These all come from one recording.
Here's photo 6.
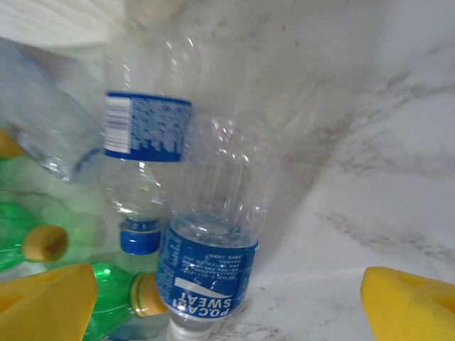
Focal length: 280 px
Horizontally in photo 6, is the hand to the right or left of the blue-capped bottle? Right
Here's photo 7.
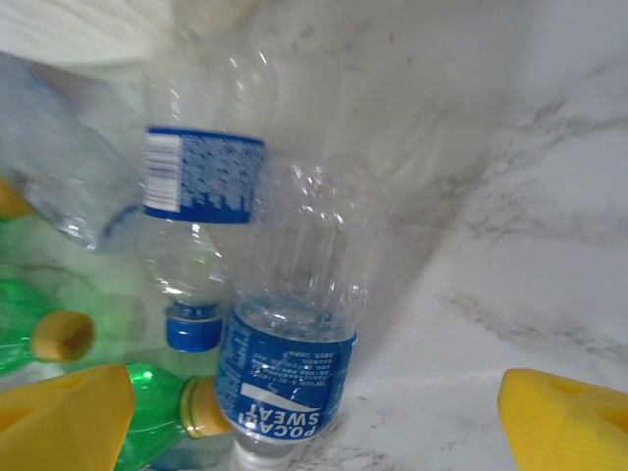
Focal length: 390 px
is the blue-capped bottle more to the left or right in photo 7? Left
